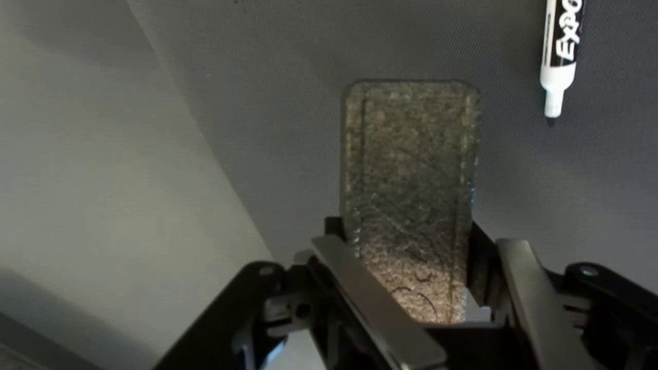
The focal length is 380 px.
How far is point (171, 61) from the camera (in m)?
0.292
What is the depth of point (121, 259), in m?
0.473
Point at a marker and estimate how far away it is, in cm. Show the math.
Pixel: (563, 19)
Edges: (542, 59), (575, 63)
Size in pixels = √((575 - 542)² + (63 - 59)²) = 33 px
Physical size ≈ 1.8 cm
Depth = focal length × physical size / size in pixels = 380 × 1.8 / 33 = 20.7 cm
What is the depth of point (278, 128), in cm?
30.4
